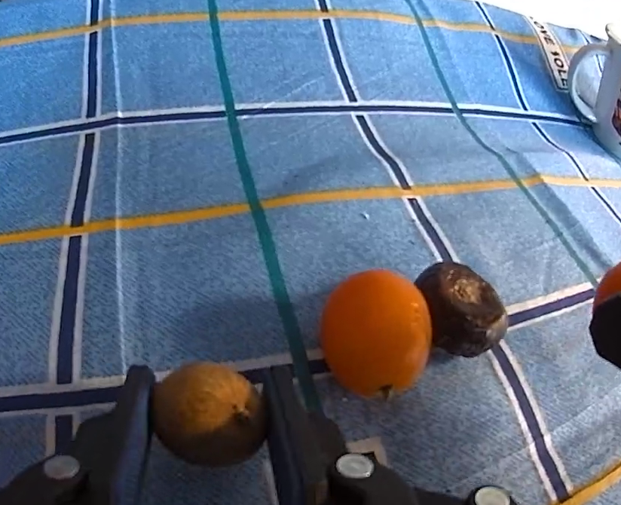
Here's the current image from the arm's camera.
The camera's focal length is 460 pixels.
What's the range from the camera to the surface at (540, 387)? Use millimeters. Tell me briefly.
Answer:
Maybe 156 mm.
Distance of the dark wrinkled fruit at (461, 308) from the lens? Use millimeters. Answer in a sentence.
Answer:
Its depth is about 148 mm.
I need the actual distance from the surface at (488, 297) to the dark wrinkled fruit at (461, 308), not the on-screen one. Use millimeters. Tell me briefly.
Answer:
Around 17 mm.
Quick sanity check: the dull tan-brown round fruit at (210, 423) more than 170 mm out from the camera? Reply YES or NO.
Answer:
NO
